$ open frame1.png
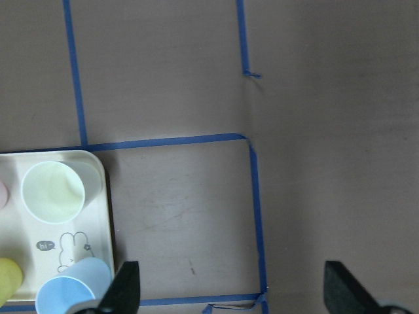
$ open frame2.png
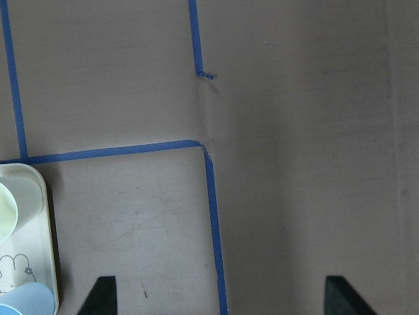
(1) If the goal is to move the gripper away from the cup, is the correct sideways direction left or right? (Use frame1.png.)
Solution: Right.
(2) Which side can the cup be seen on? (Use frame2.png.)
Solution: Left.
